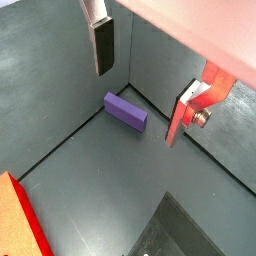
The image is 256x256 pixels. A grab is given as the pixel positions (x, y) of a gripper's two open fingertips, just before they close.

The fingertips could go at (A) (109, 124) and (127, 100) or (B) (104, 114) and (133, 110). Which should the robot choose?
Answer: A

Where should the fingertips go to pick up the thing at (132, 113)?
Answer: [[135, 104], [137, 142]]

